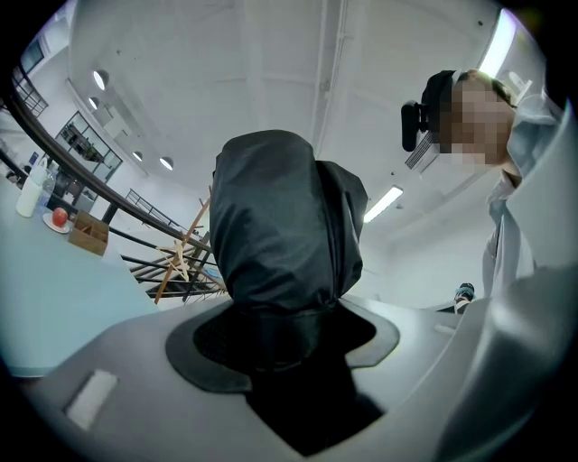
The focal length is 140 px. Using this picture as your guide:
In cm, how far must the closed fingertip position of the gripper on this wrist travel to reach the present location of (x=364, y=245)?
407.4

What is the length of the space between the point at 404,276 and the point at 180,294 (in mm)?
4438

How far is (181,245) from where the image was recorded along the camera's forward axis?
0.86 m

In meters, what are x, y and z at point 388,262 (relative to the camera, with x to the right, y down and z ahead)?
(2.885, 0.973, 3.218)

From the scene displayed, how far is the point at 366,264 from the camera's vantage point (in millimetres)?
3307

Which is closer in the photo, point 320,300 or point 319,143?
point 320,300

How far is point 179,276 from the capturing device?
2883mm

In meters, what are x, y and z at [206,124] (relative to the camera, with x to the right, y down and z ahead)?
(-2.166, -2.840, 2.882)

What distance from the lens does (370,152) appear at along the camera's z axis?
197.8 centimetres

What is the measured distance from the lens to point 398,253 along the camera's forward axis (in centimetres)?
297.5

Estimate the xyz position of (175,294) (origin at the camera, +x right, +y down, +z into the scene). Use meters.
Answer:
(-1.543, 0.948, 1.492)

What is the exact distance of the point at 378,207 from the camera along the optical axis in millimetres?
2287

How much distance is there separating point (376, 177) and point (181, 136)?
19.077 feet

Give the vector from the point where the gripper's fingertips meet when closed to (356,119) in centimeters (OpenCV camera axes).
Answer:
(107.4, -171.1, 151.2)

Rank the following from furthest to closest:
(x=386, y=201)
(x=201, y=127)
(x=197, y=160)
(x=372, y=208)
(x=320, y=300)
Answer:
(x=197, y=160) > (x=201, y=127) > (x=372, y=208) > (x=386, y=201) > (x=320, y=300)

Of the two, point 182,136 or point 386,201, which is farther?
point 182,136

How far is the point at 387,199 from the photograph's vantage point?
2.01m

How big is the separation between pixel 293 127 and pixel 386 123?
1.68 meters

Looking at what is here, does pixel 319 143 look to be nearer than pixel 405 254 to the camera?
Yes

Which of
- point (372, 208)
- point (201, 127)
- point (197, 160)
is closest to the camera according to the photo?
point (372, 208)

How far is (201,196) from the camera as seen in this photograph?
446.1 cm

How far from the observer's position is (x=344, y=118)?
168.9 cm

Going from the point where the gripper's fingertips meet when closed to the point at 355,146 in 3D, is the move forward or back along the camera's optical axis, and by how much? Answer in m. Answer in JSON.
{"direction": "forward", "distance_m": 1.930}

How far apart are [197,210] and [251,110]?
3.63 meters

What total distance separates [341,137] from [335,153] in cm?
37.4

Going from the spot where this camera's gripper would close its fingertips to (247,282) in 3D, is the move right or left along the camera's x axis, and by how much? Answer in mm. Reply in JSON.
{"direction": "left", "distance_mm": 35}

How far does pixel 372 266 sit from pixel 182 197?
22.096ft
